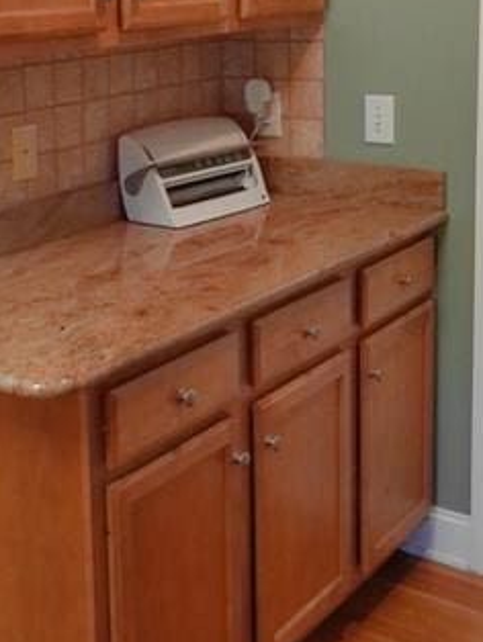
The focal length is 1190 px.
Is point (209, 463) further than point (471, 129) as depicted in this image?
No

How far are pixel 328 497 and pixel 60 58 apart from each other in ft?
3.68

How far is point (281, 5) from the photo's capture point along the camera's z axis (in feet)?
9.19

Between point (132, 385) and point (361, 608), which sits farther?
point (361, 608)

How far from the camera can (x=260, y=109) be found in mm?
3163

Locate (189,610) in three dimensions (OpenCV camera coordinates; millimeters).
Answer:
(-98, 512, 2216)

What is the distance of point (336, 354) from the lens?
261 centimetres

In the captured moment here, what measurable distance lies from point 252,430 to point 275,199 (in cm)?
96

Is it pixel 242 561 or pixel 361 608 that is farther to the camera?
pixel 361 608

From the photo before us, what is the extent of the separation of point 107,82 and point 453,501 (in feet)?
4.49

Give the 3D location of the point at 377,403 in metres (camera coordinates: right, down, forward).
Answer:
(0.30, 0.18, 2.81)

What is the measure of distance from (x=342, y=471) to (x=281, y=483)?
28cm

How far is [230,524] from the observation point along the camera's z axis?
7.55 feet

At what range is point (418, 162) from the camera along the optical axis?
299 centimetres

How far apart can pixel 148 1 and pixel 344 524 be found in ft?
4.01

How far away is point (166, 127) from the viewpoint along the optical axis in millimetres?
2899

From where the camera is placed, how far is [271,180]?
10.5 ft

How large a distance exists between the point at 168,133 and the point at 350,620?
121 cm

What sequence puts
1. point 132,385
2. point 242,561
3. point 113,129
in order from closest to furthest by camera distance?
point 132,385, point 242,561, point 113,129

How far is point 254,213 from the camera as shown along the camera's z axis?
2.96 meters

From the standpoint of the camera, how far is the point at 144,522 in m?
2.06

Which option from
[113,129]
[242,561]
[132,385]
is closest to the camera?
[132,385]

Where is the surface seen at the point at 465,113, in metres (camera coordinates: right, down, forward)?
(0.53, -0.50, 2.90)
